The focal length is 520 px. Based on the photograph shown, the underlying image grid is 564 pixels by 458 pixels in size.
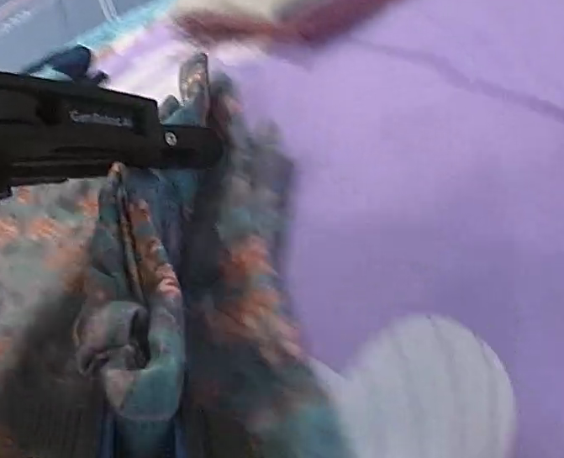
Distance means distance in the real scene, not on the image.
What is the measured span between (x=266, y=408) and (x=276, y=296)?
42mm

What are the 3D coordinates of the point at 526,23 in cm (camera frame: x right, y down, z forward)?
(12.7, -9.7, 22.0)

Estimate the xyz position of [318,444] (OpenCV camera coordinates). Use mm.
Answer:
(13, 59, 135)

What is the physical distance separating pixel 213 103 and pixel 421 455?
0.679 ft

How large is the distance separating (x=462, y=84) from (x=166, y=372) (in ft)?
0.575

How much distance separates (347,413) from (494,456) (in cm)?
4.6

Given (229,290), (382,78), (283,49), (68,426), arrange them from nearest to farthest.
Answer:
(68,426) < (229,290) < (382,78) < (283,49)

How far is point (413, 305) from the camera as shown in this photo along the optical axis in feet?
0.512

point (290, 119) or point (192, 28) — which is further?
point (192, 28)

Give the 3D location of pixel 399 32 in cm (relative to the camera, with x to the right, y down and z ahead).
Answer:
(7.2, -11.0, 27.6)

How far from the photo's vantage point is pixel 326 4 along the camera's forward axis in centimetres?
31.5

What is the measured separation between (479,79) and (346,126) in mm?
65

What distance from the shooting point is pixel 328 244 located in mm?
185

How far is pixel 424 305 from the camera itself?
155 millimetres

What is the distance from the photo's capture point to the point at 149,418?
10.0 centimetres

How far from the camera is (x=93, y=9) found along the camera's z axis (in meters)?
0.891

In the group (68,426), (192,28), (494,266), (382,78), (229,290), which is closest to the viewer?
(68,426)

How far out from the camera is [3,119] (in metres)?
0.118

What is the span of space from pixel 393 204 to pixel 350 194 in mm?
19

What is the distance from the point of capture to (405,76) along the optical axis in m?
0.238

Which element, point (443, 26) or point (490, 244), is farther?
point (443, 26)

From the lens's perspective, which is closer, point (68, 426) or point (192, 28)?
point (68, 426)

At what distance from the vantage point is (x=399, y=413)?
0.137 m
